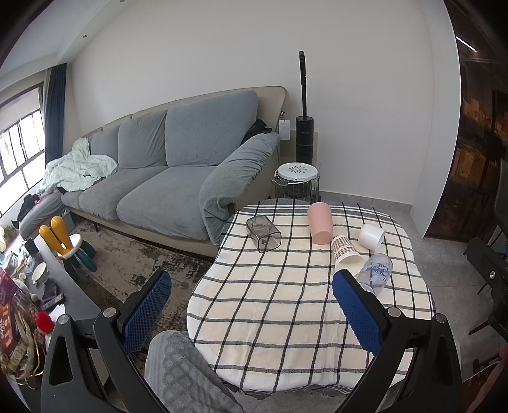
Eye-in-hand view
> Would a gripper entering from the right border of the photo reach the white cup @ column 371, row 235 sooner than one entering from the left border?
yes
> If every pixel's y were replaced by height minus y, which side would the white cup @ column 371, row 235 land on, right or left?
right
